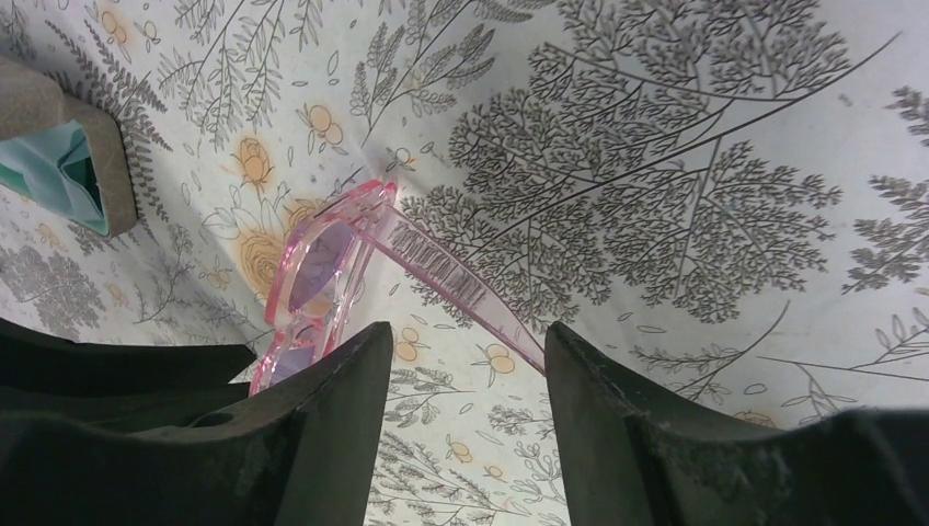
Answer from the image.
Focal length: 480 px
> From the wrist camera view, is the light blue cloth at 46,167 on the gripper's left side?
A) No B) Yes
B)
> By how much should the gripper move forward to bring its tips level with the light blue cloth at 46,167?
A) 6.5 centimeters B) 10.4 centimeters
B)
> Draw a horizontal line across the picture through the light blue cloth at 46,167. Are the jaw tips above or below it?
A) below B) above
A)
